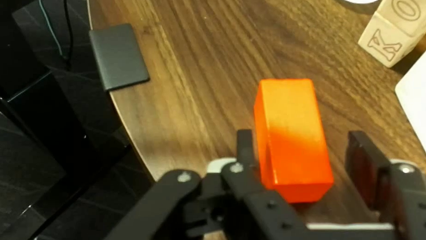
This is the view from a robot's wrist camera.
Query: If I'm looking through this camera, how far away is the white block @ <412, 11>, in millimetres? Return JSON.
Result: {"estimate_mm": 195}
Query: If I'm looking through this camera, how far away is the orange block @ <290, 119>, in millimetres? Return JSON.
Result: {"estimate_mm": 168}
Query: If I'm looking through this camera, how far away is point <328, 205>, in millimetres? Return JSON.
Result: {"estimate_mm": 178}
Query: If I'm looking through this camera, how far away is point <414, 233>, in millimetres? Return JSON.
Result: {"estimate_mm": 81}
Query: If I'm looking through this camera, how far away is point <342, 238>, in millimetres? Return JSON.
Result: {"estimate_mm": 91}
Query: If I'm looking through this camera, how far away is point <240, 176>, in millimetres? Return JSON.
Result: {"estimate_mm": 121}
